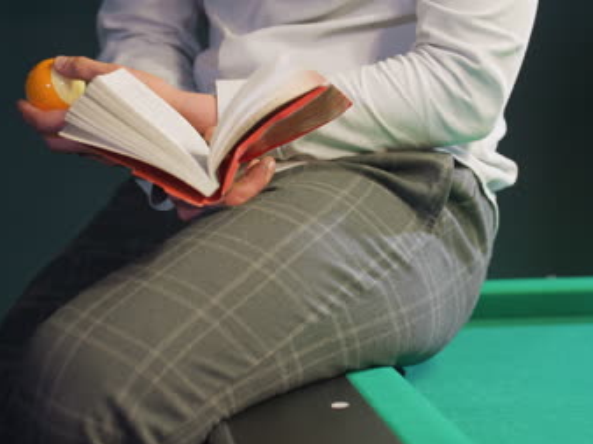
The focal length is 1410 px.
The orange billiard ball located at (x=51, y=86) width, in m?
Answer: Approximately 0.056 m
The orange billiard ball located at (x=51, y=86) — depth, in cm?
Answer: Approximately 145.1 cm
